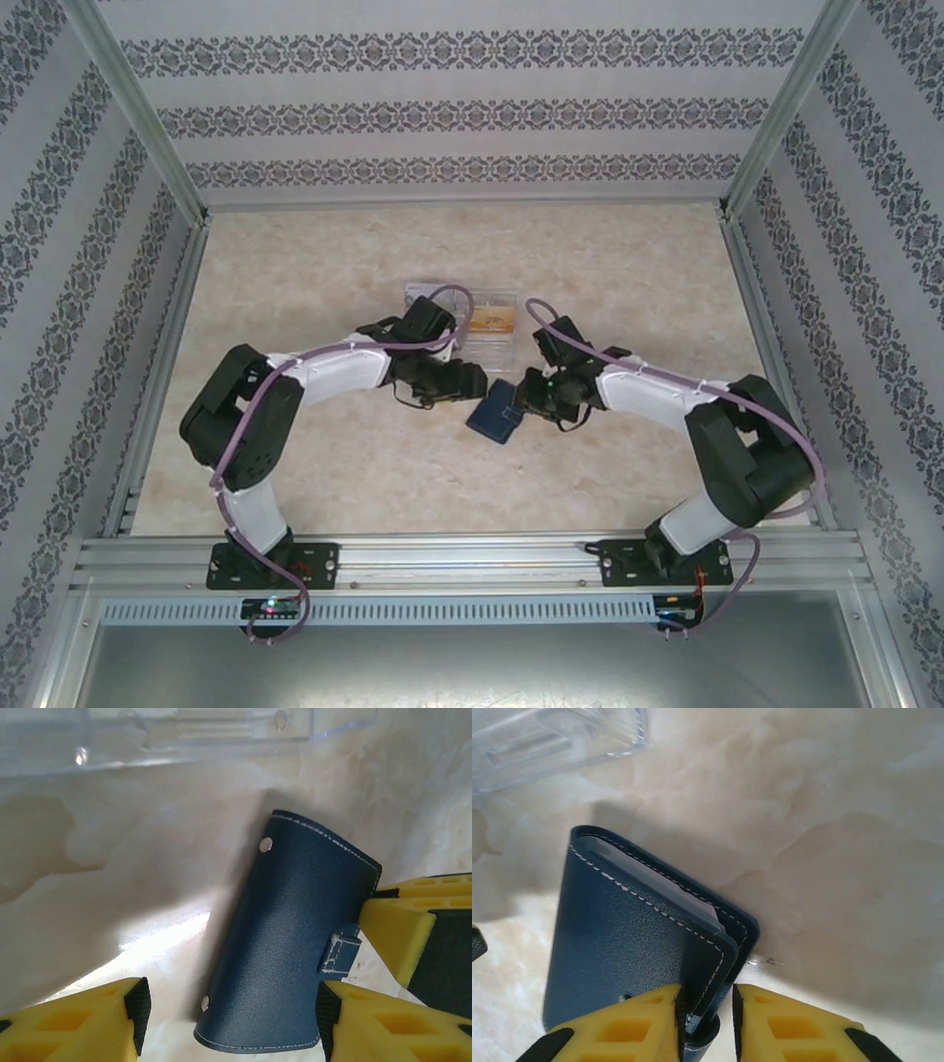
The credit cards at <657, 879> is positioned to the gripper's left.
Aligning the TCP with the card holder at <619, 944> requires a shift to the left.
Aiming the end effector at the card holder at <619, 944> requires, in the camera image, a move up.
